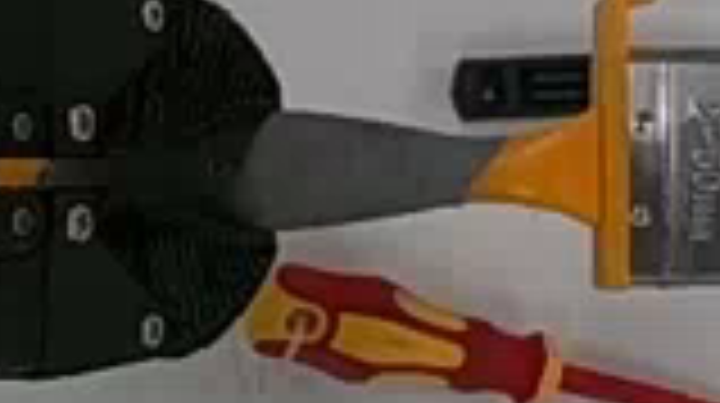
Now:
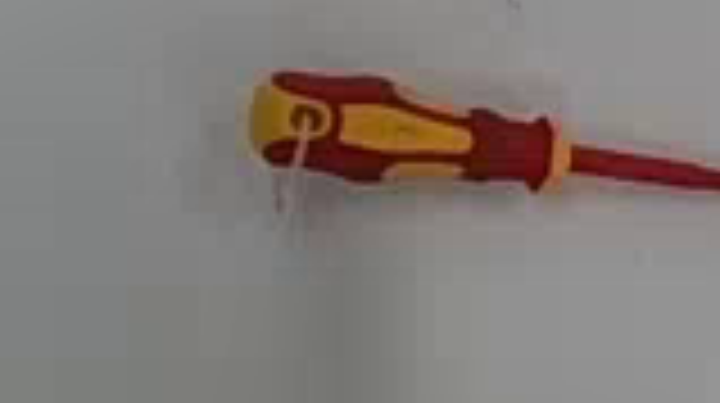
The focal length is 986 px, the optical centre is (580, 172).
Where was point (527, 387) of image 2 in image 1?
out of view
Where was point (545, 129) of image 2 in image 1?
[539, 347]
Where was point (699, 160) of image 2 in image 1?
[689, 385]
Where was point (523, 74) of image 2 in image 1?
[528, 281]
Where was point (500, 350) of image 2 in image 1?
out of view
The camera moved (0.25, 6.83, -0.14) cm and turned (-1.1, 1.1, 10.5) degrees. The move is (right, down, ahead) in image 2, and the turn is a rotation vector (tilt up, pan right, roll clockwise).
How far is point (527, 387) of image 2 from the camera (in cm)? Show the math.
In image 1: out of view, so can't triangulate
Estimated depth ~ 34.1 cm
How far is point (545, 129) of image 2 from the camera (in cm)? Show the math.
In image 1: (539, 347)
Lens distortion: small
Corrected for the turn = (539, 347) rotated by (1.1, -1.1, -10.5) degrees = (551, 334)
Disparity in y = 334 - 129 = 205 px
Pixels from centre = 334 - 172 = 162 px
Depth = (focal length * move down - pixels from centre * move ahead) / disparity = (986 * 6.83 - 162 * (-0.14)) / 205 = (6734.38 - (-22.68)) / 205 = 6757.06 / 205 = 33.0 cm
